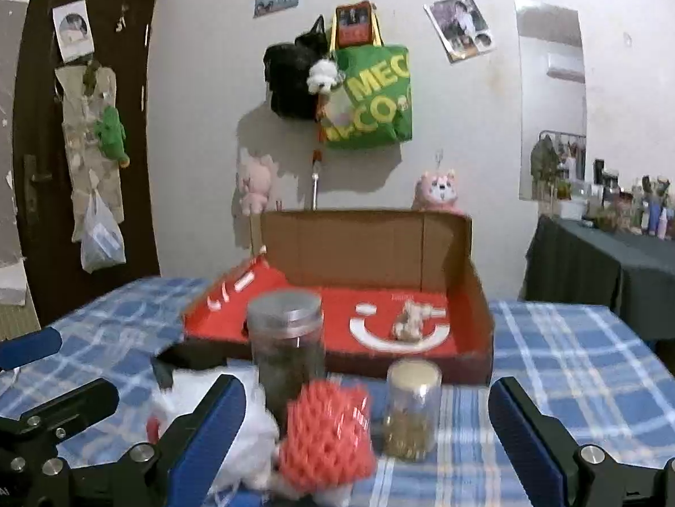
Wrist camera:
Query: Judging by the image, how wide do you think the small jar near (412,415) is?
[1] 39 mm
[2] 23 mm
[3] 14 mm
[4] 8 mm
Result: [1] 39 mm
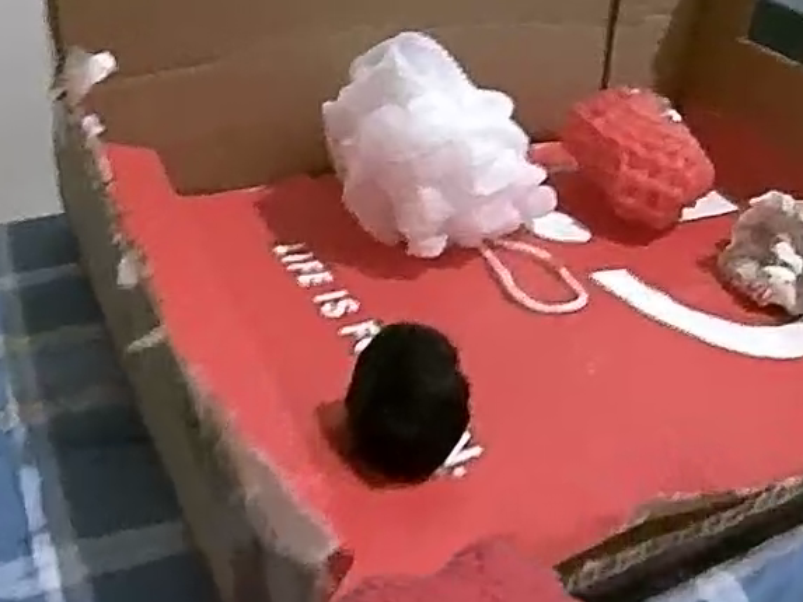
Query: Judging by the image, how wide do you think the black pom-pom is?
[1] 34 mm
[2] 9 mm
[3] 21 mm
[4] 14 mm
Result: [1] 34 mm
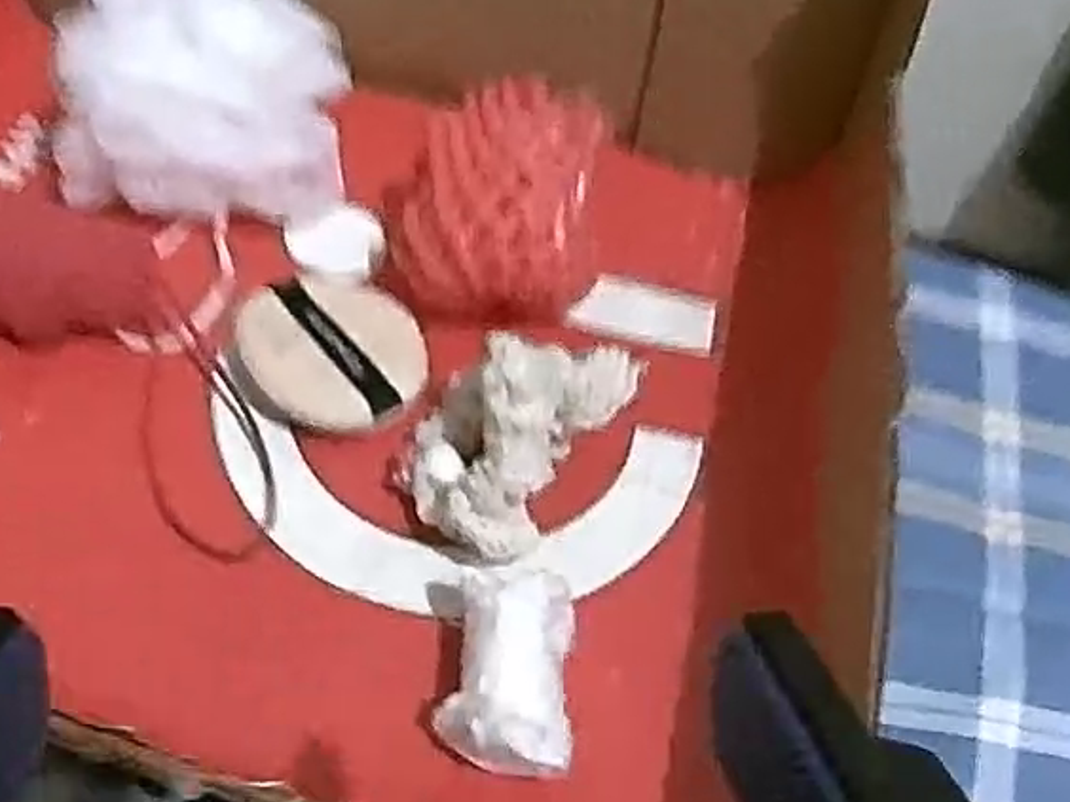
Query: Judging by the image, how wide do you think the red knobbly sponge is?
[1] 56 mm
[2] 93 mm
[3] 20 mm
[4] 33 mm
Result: [1] 56 mm
